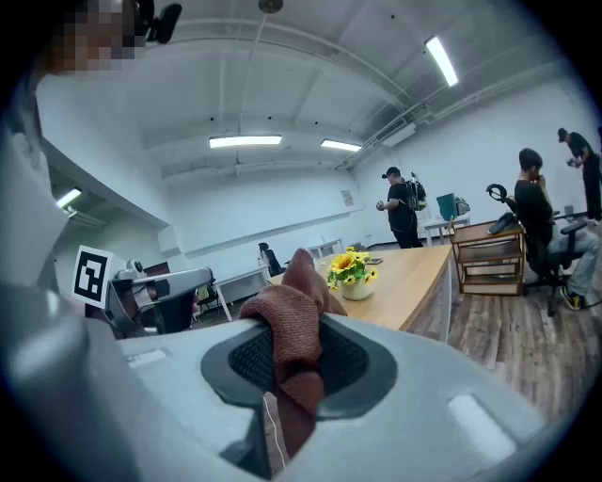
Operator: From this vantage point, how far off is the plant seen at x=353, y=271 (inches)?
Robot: 17.9 in
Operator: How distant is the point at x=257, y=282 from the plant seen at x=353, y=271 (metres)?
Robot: 3.255 m
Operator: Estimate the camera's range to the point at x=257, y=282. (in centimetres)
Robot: 330.4 cm
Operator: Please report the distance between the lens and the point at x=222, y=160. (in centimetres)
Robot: 275.4 cm
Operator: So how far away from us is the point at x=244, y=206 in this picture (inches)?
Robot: 129.6 in
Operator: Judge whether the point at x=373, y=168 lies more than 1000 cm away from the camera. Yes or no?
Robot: no
